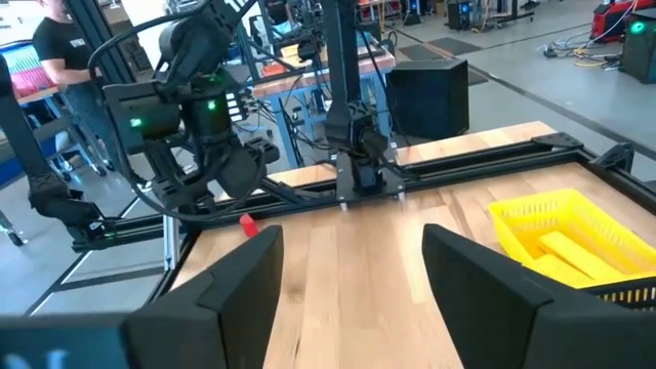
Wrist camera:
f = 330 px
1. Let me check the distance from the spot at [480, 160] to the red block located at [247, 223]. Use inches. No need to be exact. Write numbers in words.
eighteen inches
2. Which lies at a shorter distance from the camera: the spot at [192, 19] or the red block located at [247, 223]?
the spot at [192, 19]
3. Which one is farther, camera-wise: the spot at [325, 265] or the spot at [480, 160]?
the spot at [480, 160]
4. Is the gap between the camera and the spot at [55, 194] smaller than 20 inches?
no
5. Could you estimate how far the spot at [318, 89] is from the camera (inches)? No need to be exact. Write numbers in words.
sixty-eight inches
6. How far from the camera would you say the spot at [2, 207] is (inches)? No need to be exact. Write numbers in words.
one hundred thirty-three inches
